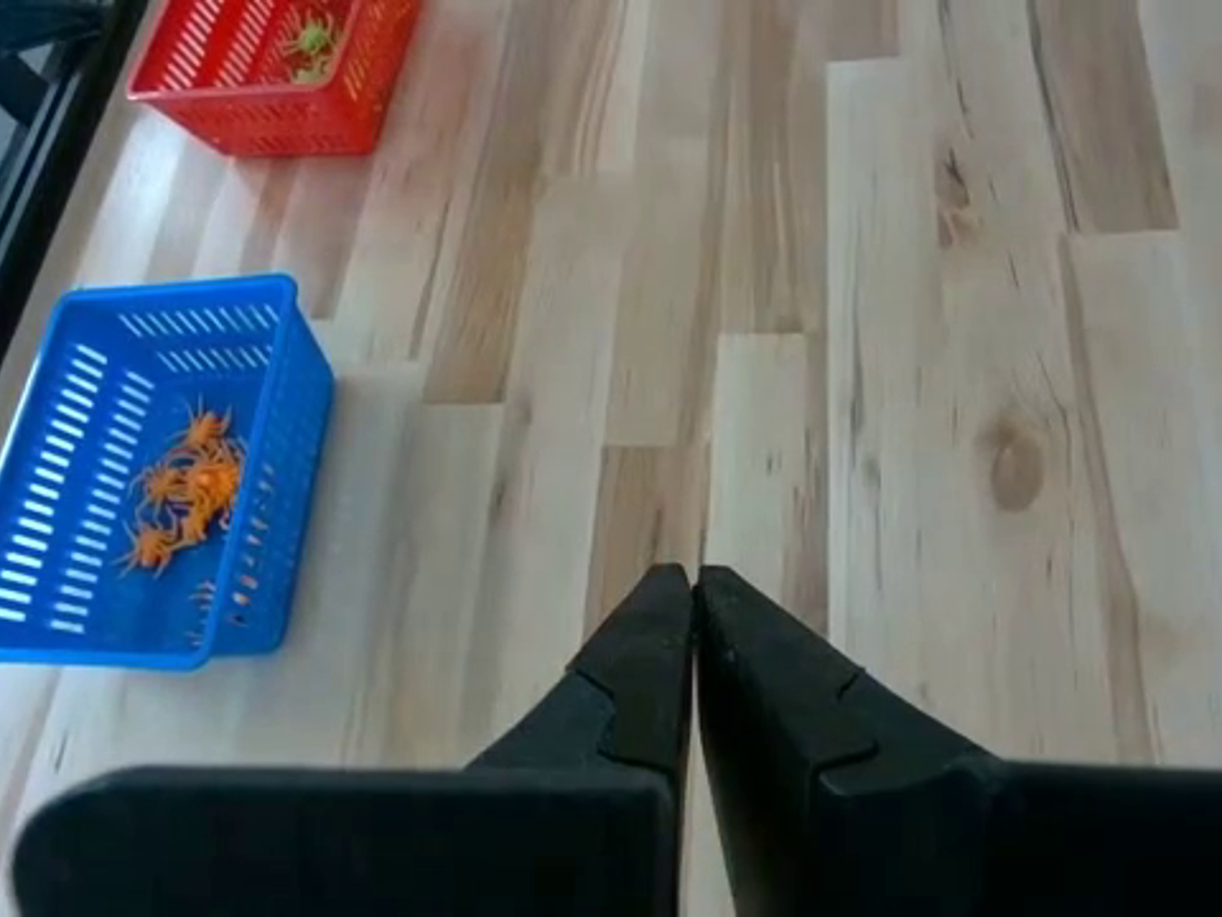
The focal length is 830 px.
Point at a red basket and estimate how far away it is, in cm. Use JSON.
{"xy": [217, 67], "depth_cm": 43.4}
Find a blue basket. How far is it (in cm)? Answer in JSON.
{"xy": [154, 352], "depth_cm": 37.0}
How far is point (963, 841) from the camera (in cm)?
4.1
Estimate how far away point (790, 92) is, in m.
0.38
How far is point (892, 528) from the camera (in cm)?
29.6
